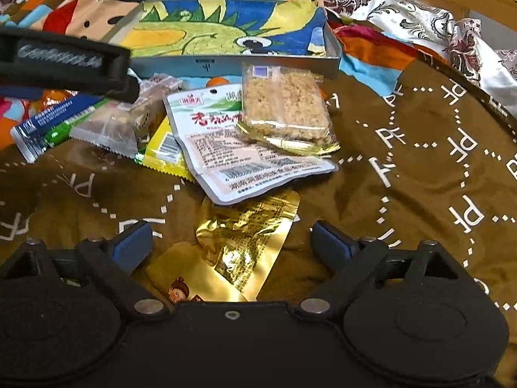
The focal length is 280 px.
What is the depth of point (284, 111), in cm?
23.2
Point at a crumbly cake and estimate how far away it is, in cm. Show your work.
Pixel: (283, 107)
Edge pixels: (242, 104), (329, 116)
Size in the image = √((329 − 242)² + (116 − 104)²) = 88 px
Actual size ≈ 7.6 cm
Distance from the camera = focal length × actual size / size in the image = 280 × 7.6 / 88 = 24.2 cm
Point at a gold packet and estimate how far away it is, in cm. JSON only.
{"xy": [240, 244], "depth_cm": 15.4}
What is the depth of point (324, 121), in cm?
23.0
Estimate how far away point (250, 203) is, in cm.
17.8
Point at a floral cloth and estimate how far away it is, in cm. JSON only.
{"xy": [420, 20], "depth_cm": 37.4}
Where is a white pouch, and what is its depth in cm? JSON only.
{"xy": [240, 145], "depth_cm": 22.1}
